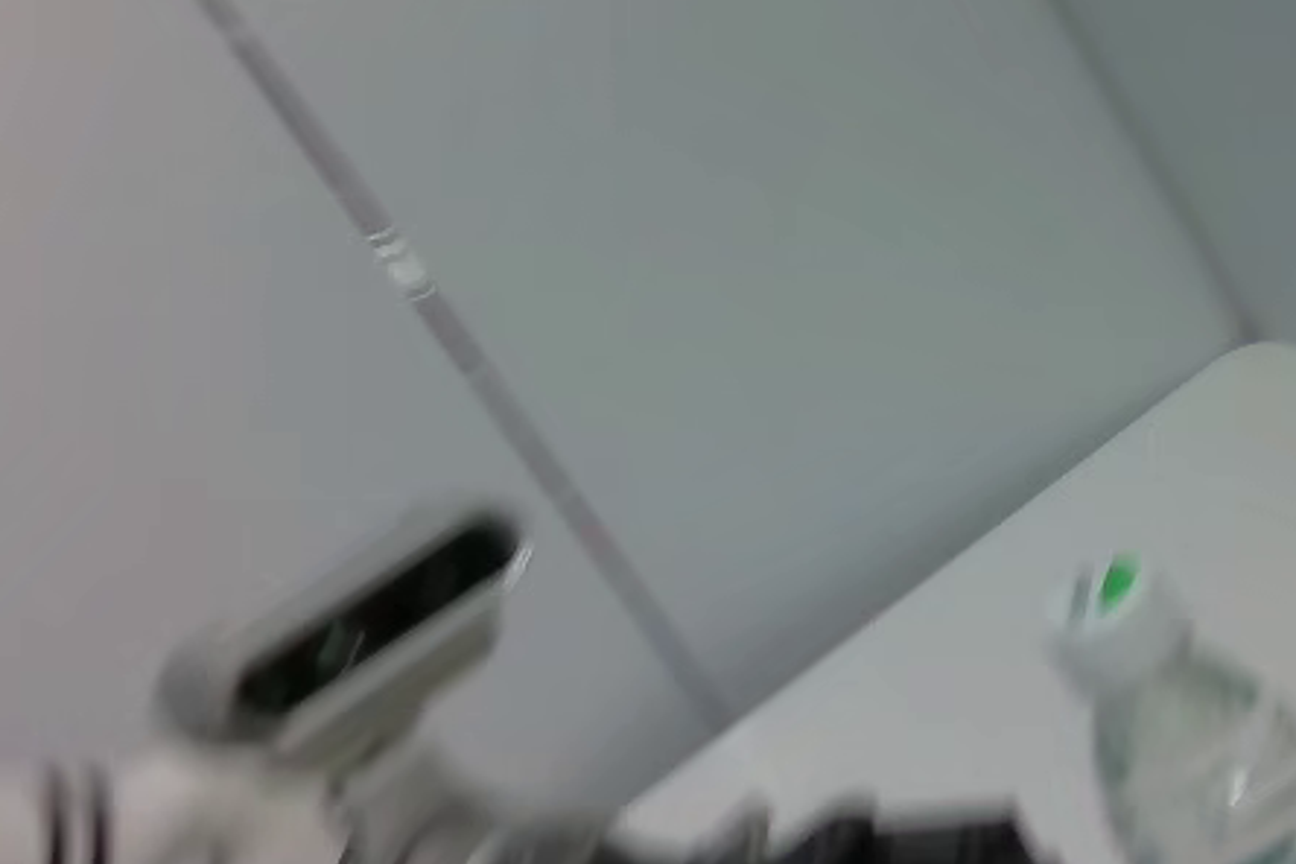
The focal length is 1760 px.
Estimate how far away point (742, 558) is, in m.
0.907
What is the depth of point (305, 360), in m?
0.827
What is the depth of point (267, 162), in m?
0.814
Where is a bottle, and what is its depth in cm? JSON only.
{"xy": [1227, 798], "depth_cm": 41.4}
